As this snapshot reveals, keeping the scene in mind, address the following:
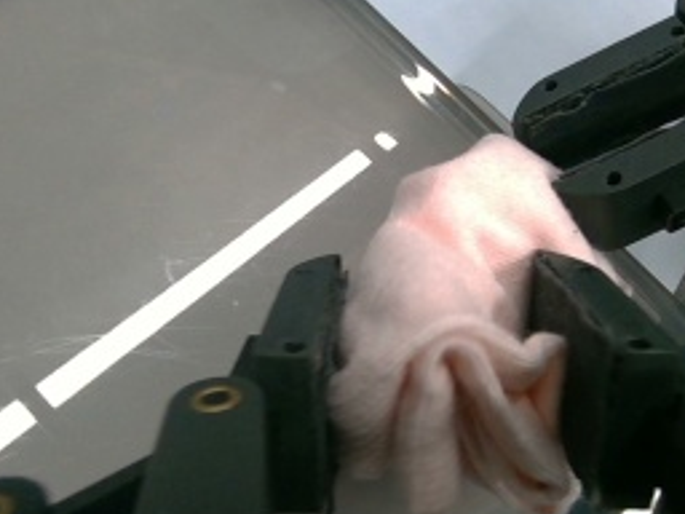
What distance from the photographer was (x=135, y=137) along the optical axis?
0.406 feet

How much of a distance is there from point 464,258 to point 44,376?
0.071 m

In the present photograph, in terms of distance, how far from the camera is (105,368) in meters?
0.100

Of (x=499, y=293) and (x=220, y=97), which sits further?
(x=220, y=97)

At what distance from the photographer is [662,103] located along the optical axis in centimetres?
12.2

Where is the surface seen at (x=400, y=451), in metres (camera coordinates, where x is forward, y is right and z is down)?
(0.083, 0.008, 0.028)

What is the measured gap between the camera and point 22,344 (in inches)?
3.87

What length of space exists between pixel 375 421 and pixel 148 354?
0.045 m

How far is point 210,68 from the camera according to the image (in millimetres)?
139

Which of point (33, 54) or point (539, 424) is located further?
point (33, 54)

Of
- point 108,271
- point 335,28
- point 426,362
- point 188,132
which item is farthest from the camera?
point 335,28

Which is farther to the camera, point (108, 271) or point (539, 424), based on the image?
point (108, 271)

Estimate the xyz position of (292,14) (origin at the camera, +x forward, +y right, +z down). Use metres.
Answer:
(0.157, -0.013, -0.064)

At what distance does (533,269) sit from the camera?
0.298 feet

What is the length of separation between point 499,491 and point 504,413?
1.4 cm

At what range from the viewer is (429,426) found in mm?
81

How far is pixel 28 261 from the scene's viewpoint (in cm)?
10.5

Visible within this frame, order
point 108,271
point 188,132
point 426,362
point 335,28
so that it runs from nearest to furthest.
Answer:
point 426,362 → point 108,271 → point 188,132 → point 335,28

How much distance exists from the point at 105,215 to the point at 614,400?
0.308 ft

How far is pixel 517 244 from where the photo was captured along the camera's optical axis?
0.304 feet

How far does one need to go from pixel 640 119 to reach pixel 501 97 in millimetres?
55

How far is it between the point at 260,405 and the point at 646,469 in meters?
0.047

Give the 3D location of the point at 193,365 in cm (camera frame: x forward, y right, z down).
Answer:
(10.5, -2.6, 1.9)
